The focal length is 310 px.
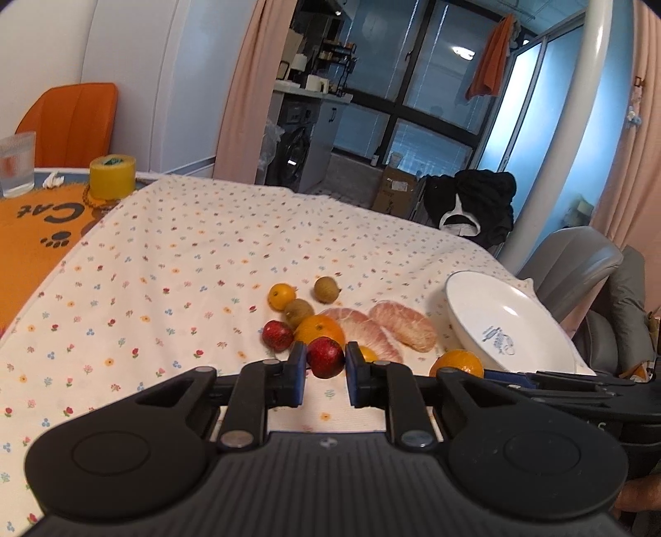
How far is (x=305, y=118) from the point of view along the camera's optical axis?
5.782 ft

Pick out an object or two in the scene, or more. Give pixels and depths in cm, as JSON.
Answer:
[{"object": "tablecloth", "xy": [186, 256], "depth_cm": 31.0}, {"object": "strawberry", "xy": [325, 357], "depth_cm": 13.9}]

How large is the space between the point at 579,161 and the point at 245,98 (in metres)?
1.46

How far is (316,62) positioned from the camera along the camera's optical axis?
91.11 inches

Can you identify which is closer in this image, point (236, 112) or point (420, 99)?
point (236, 112)

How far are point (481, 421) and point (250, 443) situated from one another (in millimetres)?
53

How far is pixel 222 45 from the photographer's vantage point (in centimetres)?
78.9

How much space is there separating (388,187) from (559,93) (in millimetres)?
1598

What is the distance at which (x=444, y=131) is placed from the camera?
2.41 m

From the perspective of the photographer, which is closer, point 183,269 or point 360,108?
point 183,269

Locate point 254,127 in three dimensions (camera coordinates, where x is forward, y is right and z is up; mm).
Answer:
(1163, -309, 629)

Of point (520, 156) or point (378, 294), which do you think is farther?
point (520, 156)

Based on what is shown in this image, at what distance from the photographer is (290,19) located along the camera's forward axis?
3.070 ft

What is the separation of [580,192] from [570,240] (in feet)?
0.89

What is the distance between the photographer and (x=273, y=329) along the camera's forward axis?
237mm

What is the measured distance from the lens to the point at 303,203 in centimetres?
50.0

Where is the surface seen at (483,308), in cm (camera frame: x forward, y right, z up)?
(37.8, 21.0, -4.3)

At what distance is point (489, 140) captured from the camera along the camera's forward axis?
2106mm
